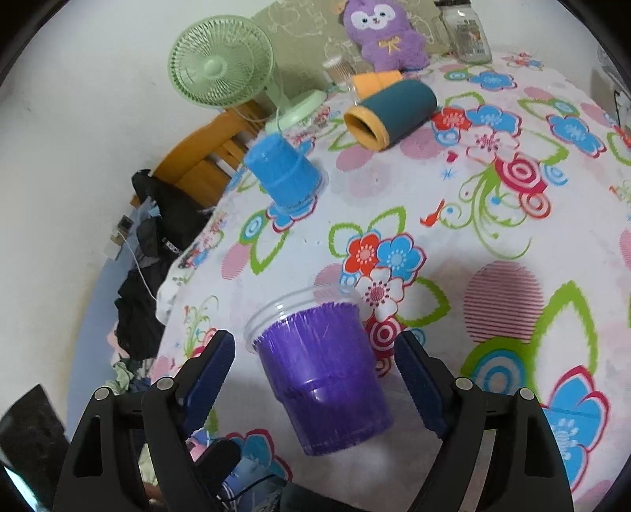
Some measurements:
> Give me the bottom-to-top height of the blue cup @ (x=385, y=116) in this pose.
0.055 m
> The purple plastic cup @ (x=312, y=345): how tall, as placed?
0.072 m
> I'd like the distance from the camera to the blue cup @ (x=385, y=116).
0.210 m
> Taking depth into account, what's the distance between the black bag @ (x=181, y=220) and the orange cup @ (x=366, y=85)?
0.859 m
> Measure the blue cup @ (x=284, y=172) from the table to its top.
0.079 m
